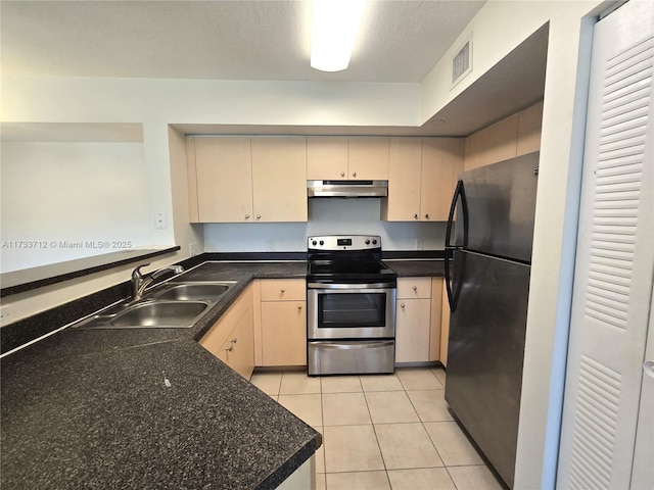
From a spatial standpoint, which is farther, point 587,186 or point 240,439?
point 587,186

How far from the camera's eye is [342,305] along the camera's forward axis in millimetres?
2268

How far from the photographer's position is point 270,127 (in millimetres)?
2203

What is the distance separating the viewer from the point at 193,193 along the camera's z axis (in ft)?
7.97

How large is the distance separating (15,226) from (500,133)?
4654 millimetres

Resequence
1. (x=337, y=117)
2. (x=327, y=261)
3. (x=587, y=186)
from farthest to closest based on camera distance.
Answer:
(x=327, y=261) → (x=337, y=117) → (x=587, y=186)

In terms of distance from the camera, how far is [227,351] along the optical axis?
163cm

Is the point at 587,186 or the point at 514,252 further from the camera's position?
the point at 514,252

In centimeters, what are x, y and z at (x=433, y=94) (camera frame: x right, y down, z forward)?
(79, -111, 195)

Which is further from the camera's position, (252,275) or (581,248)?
(252,275)

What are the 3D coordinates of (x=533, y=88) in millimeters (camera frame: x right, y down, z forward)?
(1194, -905, 1527)

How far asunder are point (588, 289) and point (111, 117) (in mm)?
3032

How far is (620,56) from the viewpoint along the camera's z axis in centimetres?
78

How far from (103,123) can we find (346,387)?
2859 millimetres

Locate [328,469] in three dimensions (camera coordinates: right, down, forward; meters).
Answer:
(0.01, 1.26, 1.48)

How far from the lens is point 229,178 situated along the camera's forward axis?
243 centimetres

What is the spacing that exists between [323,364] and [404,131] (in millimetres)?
2177

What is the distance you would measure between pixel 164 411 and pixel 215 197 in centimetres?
208

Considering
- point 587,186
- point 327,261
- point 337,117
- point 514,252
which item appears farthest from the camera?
point 327,261

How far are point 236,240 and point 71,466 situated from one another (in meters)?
2.35

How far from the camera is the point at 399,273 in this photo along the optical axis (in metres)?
2.29

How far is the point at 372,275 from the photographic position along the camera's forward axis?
2240 mm

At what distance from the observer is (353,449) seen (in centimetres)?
160
